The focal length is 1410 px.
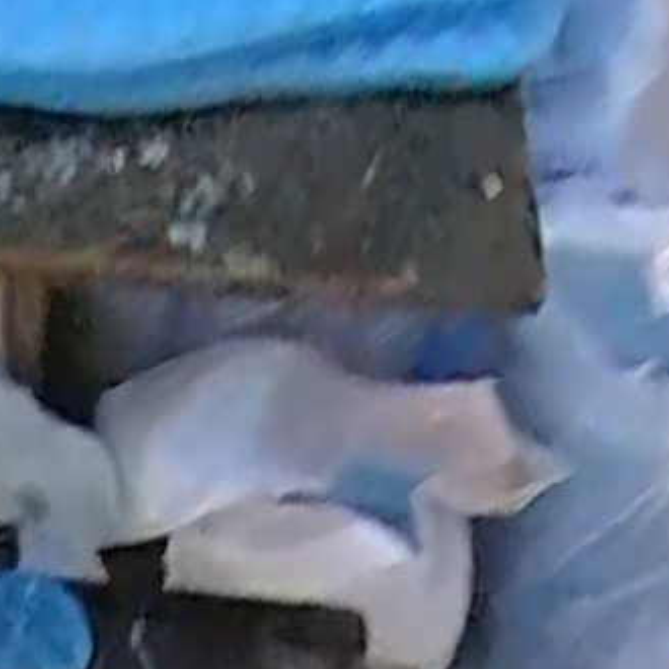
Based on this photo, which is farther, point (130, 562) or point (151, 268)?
point (130, 562)

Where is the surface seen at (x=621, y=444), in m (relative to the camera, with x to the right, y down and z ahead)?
(0.191, 0.075, 0.969)

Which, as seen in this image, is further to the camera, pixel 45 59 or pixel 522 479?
pixel 522 479

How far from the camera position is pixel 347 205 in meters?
0.515

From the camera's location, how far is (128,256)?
47.8 cm

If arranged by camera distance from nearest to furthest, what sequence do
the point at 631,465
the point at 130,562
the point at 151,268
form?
1. the point at 151,268
2. the point at 130,562
3. the point at 631,465

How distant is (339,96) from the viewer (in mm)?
537

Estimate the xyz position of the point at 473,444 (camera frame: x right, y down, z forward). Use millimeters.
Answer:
(100, 81, 1041)

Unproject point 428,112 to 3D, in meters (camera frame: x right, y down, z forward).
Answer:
(0.033, -0.080, 0.538)

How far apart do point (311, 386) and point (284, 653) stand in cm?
42.8

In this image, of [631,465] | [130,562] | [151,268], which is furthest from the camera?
[631,465]

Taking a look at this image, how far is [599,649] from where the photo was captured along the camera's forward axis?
97.1 cm

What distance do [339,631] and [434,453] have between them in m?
0.414

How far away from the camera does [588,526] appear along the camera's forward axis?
0.956 meters

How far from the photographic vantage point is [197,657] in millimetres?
598

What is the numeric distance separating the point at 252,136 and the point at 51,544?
0.231 metres

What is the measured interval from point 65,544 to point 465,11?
29.1cm

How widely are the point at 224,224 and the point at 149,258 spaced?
31 mm

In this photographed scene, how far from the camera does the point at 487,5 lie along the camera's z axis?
0.550m

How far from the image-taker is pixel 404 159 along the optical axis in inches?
20.71

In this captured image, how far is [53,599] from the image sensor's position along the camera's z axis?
59.3cm

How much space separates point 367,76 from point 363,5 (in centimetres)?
2.8

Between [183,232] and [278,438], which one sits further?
[278,438]
